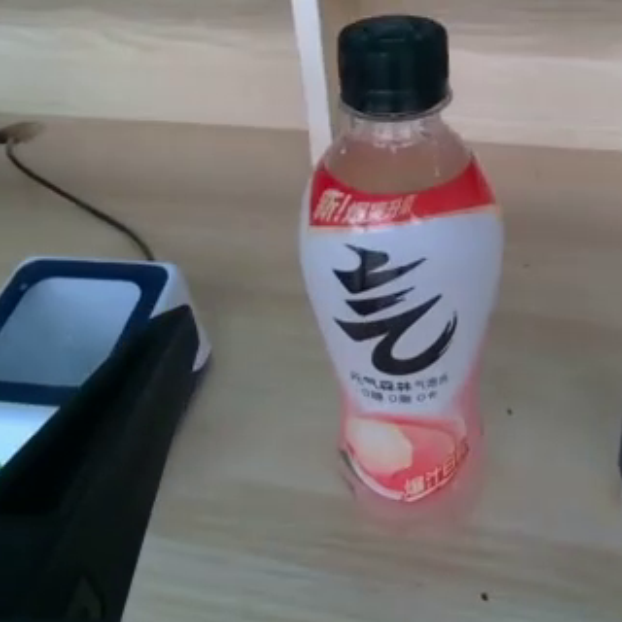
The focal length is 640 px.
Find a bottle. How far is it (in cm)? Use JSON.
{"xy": [399, 232], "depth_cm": 15.6}
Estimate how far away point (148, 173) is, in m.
0.522
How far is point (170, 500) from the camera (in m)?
0.299
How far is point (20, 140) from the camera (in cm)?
57.4
